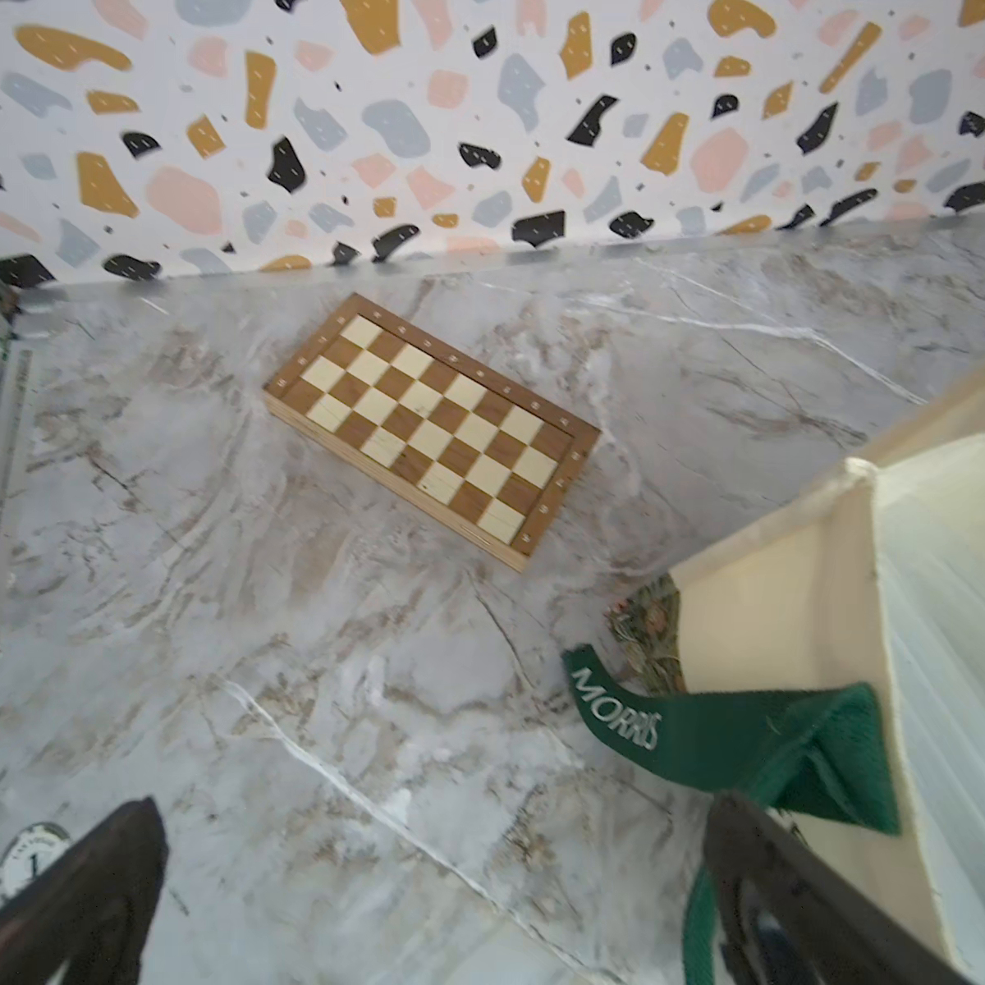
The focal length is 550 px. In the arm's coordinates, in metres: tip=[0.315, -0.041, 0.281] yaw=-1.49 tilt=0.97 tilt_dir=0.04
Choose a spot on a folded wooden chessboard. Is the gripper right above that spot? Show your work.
Folded wooden chessboard: at (432, 426)
Going straight down, the gripper lands at: (408, 835)
Error right in the picture ≈ 0.011 m
Error up in the picture ≈ 0.251 m
Picture right, in the arm's axes = (cos(yaw), sin(yaw)) = (cos(-1.49), sin(-1.49)) = (0.081, -0.997)
Picture up, in the arm's axes = (-sin(yaw), cos(yaw)) = (0.997, 0.081)
Move = error right * picture right + error up * picture up = 0.011 * (0.081, -0.997) + 0.251 * (0.997, 0.081) = (0.251, 0.009) m
Goal = tip + move = (0.315, -0.041) + (0.251, 0.009) = (0.566, -0.032) m
Distance to move = sqrt(0.251^2 + 0.009^2) = 0.251 m
Lined up (within 0.02 m)? 0.251 >= 0.02, so no
